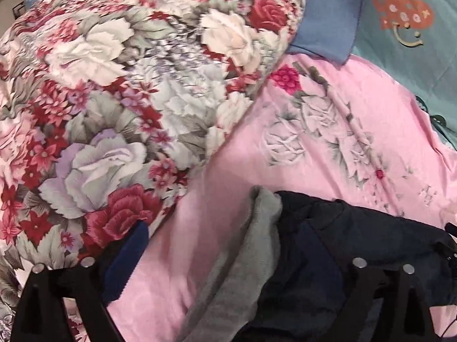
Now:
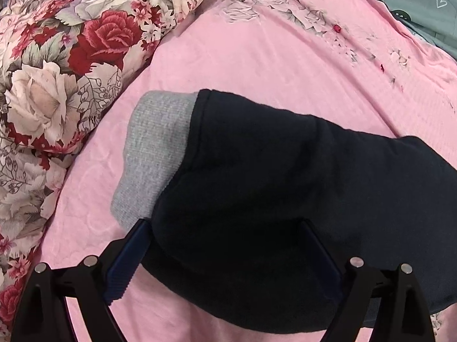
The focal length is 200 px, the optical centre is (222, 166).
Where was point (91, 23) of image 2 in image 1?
[96, 217]
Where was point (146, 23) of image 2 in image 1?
[168, 189]
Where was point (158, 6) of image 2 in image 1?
[187, 169]
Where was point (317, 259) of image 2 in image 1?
on the gripper
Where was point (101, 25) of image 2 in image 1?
[110, 217]
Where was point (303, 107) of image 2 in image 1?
hidden
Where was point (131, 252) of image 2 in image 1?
on the gripper
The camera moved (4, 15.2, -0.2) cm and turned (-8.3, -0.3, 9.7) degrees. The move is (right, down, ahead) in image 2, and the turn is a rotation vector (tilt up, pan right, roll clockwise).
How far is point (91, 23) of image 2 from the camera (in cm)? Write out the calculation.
Match in image 1: (96, 217)
Lens distortion: too large to triangulate
Depth by eye ≈ 11.0 cm
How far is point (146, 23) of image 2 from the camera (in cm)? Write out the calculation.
Match in image 1: (168, 189)
Lens distortion: too large to triangulate
Depth by eye ≈ 15.6 cm
